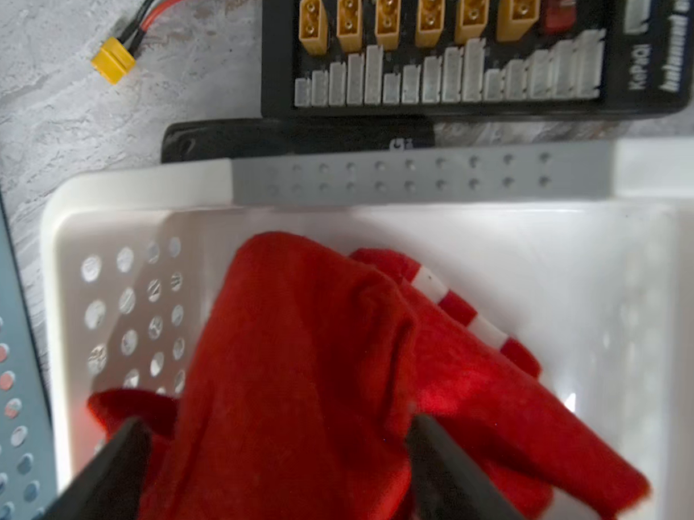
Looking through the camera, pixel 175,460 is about 8.0 centimeters away.
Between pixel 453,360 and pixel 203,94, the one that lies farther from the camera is pixel 203,94.
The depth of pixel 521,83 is 14.3 centimeters.
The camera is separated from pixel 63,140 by 18.2 centimeters.
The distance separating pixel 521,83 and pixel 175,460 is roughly 15.2 centimeters.
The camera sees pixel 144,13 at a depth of 16.1 centimeters.
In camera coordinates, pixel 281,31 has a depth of 14.1 centimeters.
